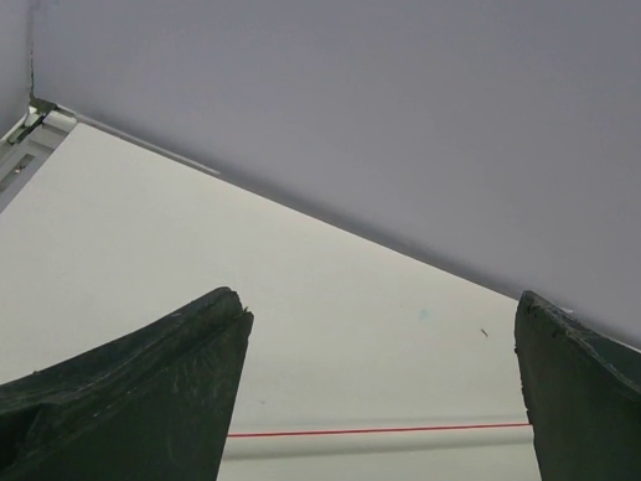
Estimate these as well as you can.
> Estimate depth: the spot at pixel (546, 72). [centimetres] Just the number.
46.7
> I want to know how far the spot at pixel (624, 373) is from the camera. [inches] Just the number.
3.2
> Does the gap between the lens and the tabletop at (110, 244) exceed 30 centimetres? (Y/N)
Y
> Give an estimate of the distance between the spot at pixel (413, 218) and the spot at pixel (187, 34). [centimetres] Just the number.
31.3
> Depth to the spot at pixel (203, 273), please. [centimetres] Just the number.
56.0
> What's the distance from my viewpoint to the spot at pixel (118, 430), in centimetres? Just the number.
8.7
